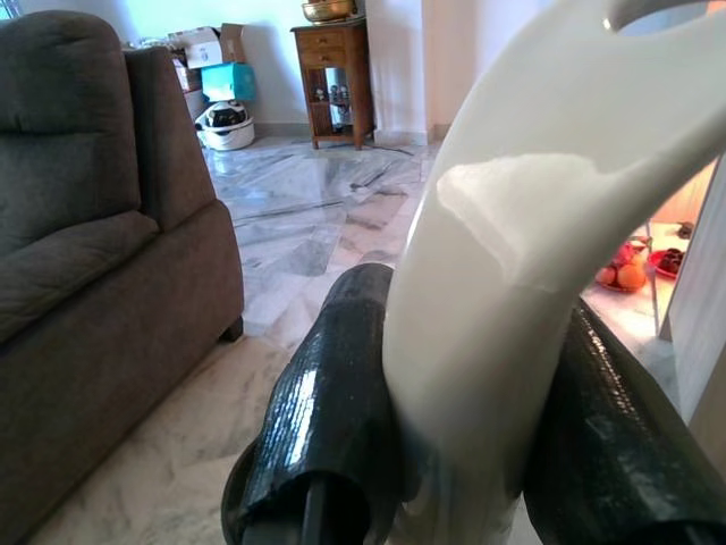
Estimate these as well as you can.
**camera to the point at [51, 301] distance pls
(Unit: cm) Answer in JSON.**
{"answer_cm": 86.7}

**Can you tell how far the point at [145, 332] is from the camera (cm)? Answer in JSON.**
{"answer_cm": 103.2}

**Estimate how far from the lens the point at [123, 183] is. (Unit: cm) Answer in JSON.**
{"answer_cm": 98.3}

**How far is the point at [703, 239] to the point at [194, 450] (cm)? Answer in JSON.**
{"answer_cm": 126.9}

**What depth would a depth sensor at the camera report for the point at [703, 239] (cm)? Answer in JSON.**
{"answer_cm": 101.0}

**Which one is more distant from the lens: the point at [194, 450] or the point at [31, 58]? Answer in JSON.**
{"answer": "point at [194, 450]"}

